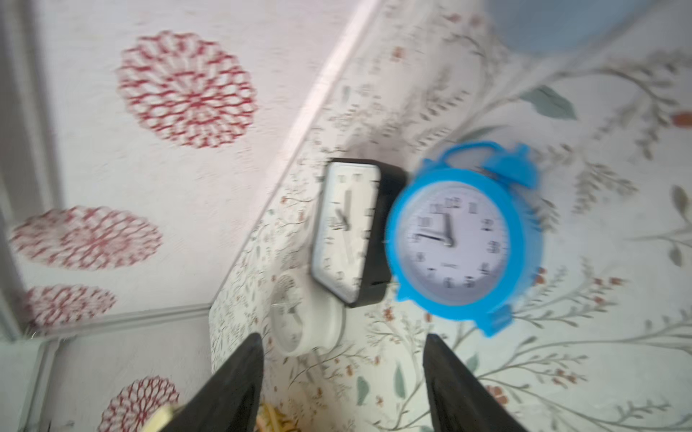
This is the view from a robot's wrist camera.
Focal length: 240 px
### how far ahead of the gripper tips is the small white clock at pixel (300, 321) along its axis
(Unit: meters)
Estimated 0.158 m.

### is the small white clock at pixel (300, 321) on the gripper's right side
no

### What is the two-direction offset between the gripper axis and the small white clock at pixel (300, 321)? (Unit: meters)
The gripper should go 0.058 m to the left and 0.170 m down.

